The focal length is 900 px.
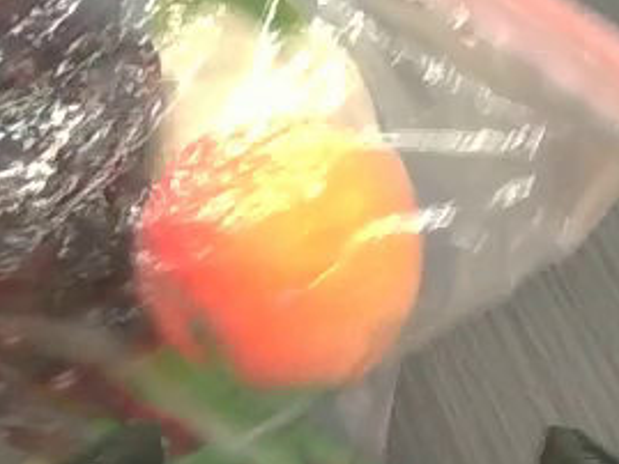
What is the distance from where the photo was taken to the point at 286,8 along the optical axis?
22.5 centimetres

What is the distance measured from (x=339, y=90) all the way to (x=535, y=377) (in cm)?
29.1

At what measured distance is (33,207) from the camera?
9.05 inches

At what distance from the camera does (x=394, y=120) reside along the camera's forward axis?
0.222m

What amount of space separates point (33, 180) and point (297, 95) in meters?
0.069

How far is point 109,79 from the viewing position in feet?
0.767

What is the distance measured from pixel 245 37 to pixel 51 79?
0.164ft

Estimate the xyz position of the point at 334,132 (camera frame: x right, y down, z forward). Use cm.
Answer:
(0.6, -2.4, 22.4)

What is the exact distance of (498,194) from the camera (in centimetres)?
22.2

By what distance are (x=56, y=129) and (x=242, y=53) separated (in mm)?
50

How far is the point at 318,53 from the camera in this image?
0.224m

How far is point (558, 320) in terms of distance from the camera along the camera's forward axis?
493mm

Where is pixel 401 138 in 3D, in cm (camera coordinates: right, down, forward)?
(2.3, -2.2, 22.2)

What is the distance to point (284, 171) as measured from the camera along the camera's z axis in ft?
0.738

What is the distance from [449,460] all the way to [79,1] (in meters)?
0.287

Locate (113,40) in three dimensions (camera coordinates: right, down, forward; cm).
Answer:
(-4.8, -4.7, 23.5)

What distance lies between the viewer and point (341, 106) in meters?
0.223

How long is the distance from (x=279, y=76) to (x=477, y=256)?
0.066 metres
